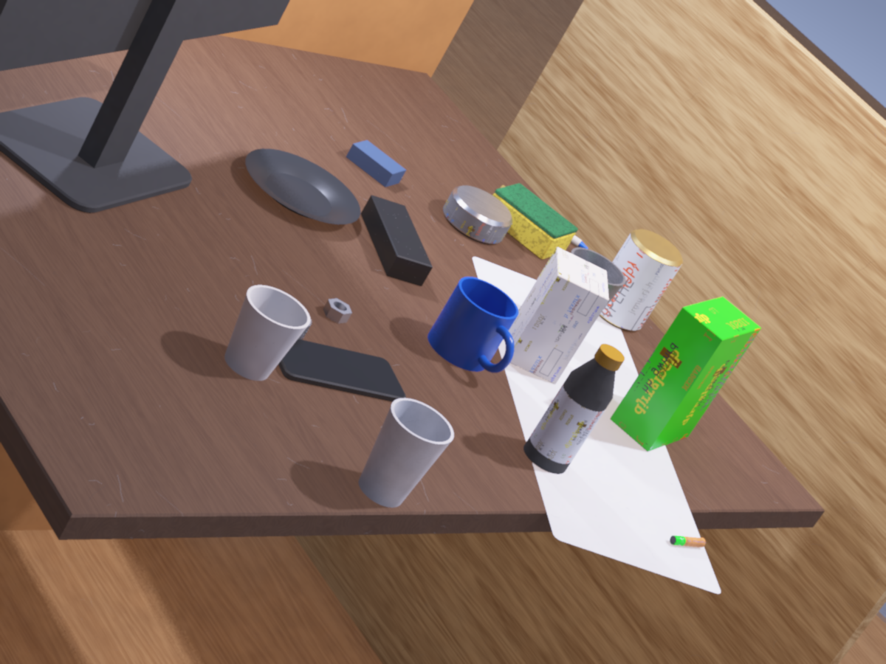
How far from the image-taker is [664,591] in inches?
119.61

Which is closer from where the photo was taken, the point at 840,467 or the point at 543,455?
the point at 543,455

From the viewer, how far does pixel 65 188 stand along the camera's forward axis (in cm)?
227.7

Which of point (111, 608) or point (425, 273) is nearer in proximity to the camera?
point (425, 273)

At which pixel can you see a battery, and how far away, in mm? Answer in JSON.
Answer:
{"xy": [687, 541], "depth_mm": 2311}

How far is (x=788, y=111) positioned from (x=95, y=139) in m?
1.027

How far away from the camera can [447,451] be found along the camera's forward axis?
2.237 meters

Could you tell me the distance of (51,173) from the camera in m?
2.290

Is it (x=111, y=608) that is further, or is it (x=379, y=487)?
(x=111, y=608)

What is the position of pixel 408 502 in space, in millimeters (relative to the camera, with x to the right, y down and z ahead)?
(-33, 166, 2118)

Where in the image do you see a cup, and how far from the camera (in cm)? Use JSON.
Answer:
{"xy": [404, 451], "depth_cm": 205.1}

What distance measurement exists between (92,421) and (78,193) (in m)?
0.395

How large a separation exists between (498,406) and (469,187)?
0.455m

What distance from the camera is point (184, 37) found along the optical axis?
2387 millimetres

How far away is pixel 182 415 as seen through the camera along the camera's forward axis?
2.047 m

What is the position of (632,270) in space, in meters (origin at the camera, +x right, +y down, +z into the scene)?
(0.232, -0.075, 2.661)

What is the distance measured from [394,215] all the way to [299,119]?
0.252m

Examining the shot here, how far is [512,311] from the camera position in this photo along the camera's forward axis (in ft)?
7.939

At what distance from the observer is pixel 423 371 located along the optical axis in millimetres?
2354
